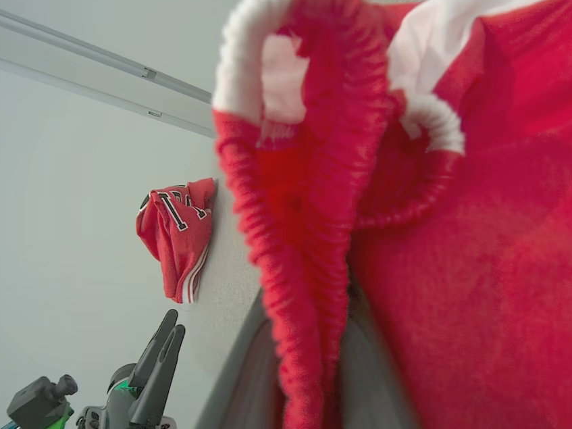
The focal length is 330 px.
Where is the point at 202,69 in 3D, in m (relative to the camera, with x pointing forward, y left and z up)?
(0.903, 0.222, 0.389)

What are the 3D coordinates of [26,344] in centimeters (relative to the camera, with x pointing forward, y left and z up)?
(74.8, 59.1, -29.5)

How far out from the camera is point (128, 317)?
83.4 centimetres

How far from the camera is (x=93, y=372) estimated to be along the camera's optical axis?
783 mm

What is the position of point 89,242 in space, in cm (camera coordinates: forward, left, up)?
(83.1, 48.7, -7.1)

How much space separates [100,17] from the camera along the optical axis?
77.8cm

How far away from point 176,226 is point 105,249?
1.714 ft

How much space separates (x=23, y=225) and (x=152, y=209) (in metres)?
0.559

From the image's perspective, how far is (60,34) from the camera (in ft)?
2.799

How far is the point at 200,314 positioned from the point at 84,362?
1.666 ft

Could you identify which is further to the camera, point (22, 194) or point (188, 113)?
point (188, 113)

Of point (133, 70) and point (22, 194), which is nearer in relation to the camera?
point (22, 194)

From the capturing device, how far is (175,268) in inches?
18.76

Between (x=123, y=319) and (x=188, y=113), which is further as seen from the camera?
(x=188, y=113)

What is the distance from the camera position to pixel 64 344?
77.6 centimetres

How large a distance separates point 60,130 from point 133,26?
0.316 metres

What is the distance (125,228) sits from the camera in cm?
86.6

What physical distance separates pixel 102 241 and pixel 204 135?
0.402 metres

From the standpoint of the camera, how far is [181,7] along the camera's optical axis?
0.712 meters

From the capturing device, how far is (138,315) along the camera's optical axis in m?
0.845

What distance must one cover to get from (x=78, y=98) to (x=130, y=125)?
0.456ft
